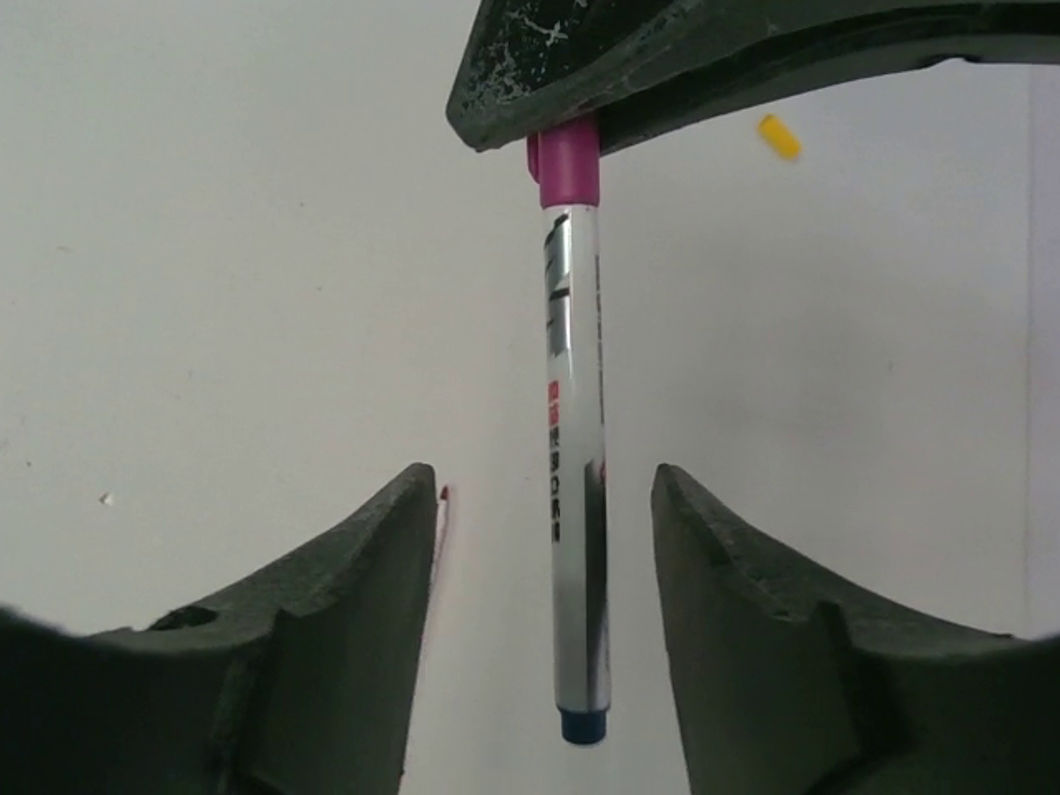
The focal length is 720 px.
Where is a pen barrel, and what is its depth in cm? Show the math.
Location: (575, 462)
Opposite edges: (570, 206), (583, 714)
Span in the image = √((583 − 570)² + (714 − 206)²) = 508 px
Actual span ≈ 9.1 cm
Distance = focal length × actual span / span in the image = 720 × 9.1 / 508 = 12.9 cm
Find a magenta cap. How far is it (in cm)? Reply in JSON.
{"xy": [565, 164], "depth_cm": 12.6}
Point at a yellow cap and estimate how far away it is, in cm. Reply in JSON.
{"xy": [780, 136], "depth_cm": 46.0}
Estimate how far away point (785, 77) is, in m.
0.10
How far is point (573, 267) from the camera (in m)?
0.13
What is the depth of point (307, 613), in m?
0.08
